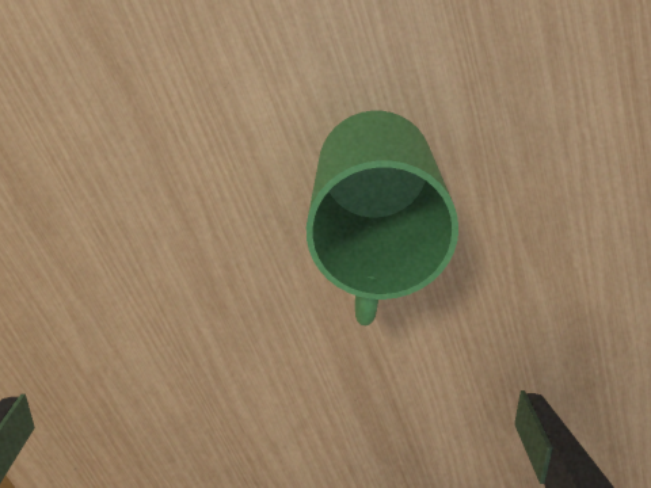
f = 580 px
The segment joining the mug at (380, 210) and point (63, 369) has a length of 26.5 cm.
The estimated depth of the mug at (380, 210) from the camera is 36.1 cm.
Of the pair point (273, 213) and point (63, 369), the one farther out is point (63, 369).
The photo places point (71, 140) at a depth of 35.5 cm.
